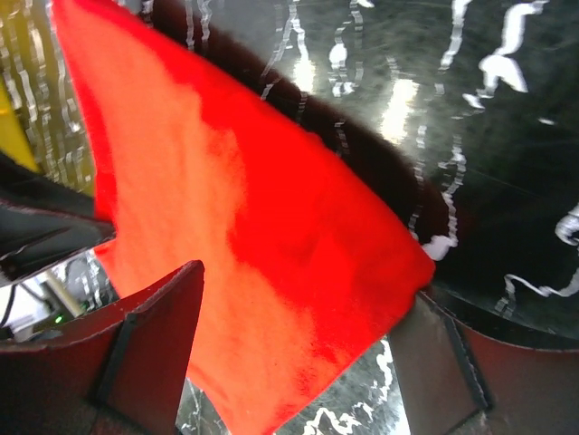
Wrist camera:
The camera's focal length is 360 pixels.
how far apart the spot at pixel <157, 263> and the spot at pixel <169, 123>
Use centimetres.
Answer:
10.3 cm
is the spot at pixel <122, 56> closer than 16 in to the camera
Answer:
yes
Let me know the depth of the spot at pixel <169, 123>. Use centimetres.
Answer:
17.2 cm
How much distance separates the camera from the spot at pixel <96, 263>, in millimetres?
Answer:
406 mm
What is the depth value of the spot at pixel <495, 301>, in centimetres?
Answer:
12.6 cm
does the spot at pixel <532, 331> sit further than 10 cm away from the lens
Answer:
no
